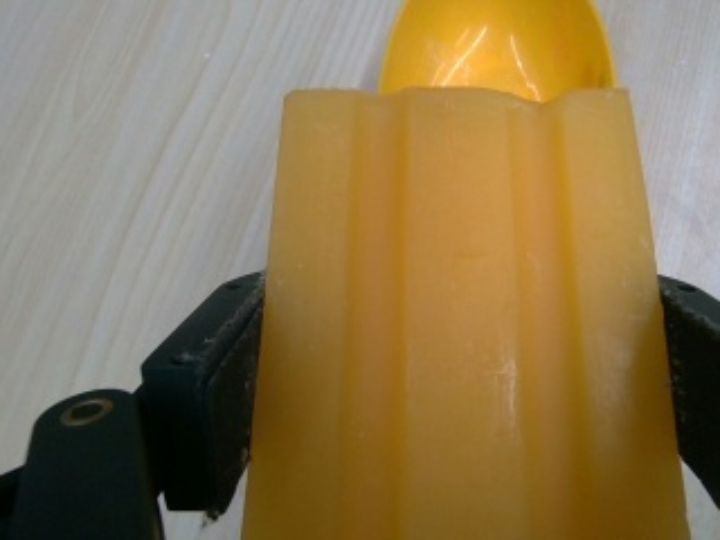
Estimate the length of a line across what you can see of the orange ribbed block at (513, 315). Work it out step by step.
Actual size ≈ 6.5 cm
Endpoints: (266, 315), (660, 315)
Size in the image = 660 - 266 = 394 px
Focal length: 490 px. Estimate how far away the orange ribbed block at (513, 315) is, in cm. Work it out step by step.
Depth = focal length × actual size / size in the image = 490 × 6.5 / 394 = 8.1 cm
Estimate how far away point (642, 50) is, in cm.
21.8
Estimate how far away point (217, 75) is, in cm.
23.4
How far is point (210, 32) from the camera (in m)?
0.239
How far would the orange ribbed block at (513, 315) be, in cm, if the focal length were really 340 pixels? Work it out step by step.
Depth = focal length × actual size / size in the image = 340 × 6.5 / 394 = 5.6 cm
